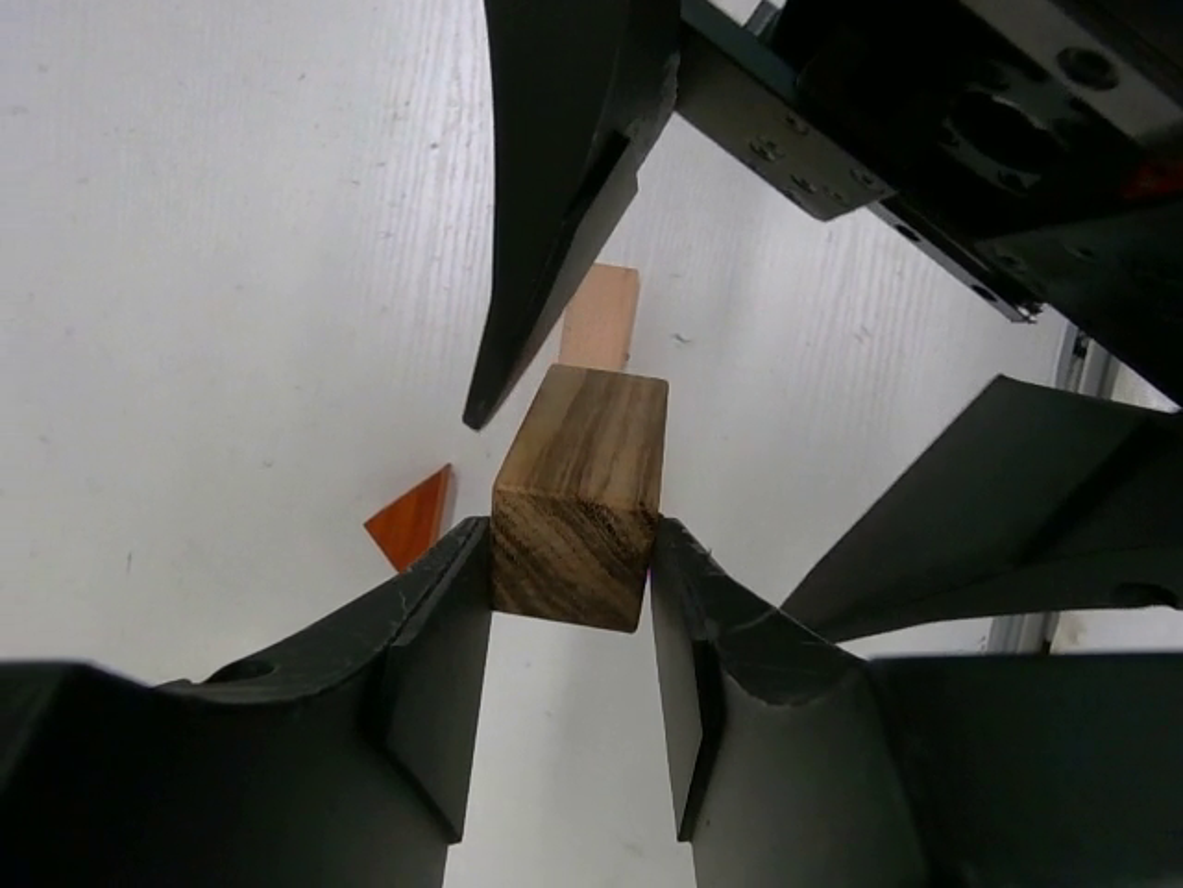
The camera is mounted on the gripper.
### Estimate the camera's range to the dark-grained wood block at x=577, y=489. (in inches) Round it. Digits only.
5

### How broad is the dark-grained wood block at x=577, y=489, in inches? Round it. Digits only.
1

